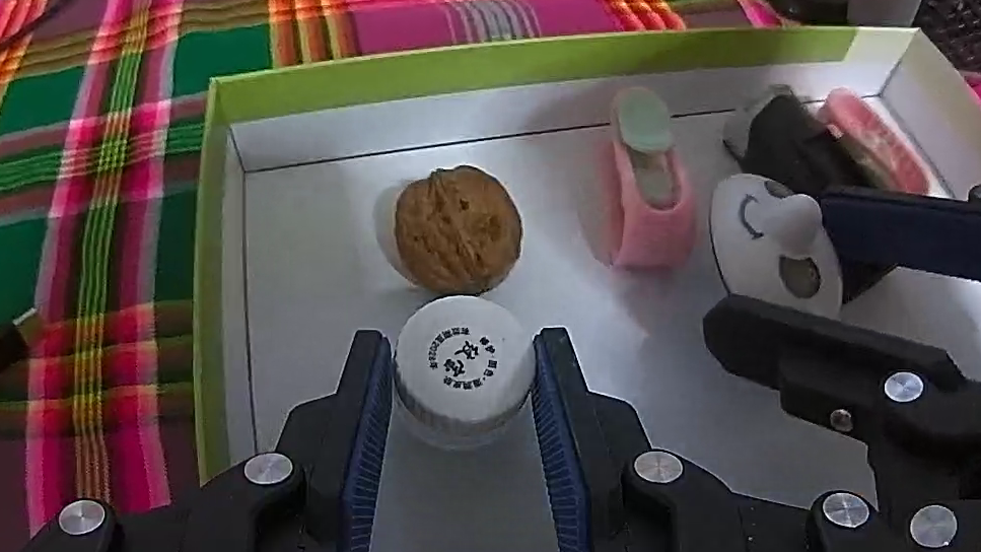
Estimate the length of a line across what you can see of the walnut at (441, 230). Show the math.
Actual span ≈ 2.9 cm
Edge pixels: (392, 232), (522, 228)
Apparent span = √((522 − 392)² + (232 − 228)²) = 130 px
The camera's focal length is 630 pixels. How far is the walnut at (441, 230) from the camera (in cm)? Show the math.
Distance = focal length × actual span ÷ apparent span = 630 × 2.9 ÷ 130 = 14.1 cm
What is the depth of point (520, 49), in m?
0.16
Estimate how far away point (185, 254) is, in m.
0.15
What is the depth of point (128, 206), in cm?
16.1
